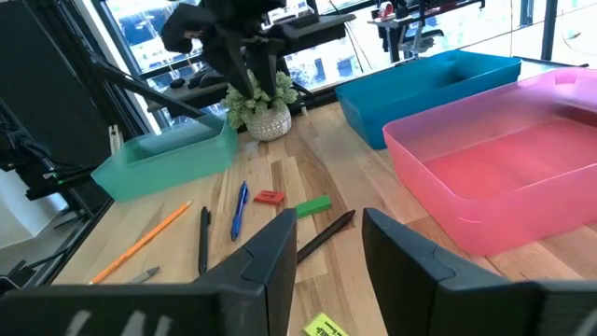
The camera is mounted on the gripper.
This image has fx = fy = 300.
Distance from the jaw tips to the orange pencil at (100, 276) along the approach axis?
208 millimetres

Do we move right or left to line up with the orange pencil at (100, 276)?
Left

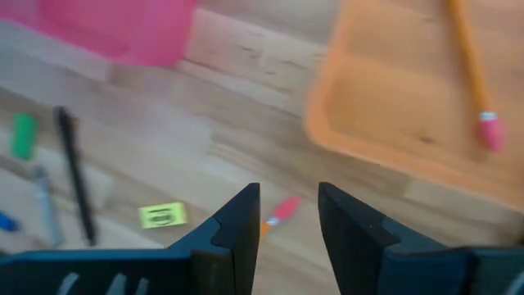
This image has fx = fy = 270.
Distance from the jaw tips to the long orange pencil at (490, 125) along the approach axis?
95 millimetres

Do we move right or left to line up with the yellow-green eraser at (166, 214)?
Left

